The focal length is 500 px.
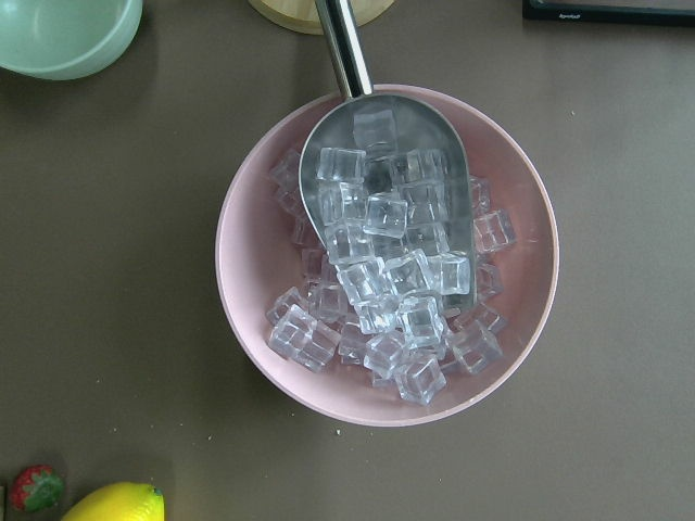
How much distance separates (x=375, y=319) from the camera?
1.002ft

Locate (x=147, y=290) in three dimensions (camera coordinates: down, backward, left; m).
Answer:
(0.025, -0.393, 0.158)

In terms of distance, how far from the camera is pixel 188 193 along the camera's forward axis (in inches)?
15.61

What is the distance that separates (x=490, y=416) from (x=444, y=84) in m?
0.260

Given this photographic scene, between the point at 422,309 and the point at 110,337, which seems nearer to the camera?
the point at 422,309

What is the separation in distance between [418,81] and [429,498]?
32.2 cm

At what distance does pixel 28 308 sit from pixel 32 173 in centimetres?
10.8

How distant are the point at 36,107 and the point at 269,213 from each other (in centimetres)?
22.6

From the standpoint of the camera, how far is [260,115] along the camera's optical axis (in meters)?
0.398

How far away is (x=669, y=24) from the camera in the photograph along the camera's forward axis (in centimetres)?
39.1

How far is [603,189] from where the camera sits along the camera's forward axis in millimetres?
388

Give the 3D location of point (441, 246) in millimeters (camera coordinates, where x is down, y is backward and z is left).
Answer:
(-7, -304, -56)

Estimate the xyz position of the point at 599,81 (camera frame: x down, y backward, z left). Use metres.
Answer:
(-0.139, -0.393, -0.197)

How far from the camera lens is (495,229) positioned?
0.337 meters

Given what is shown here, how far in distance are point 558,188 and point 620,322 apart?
113 millimetres

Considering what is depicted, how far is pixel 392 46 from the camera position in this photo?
0.399 meters

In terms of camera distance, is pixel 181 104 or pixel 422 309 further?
pixel 181 104

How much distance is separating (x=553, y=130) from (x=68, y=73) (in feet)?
1.188

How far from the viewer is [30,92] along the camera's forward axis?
40.4 cm

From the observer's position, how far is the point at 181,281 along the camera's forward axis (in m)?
0.393
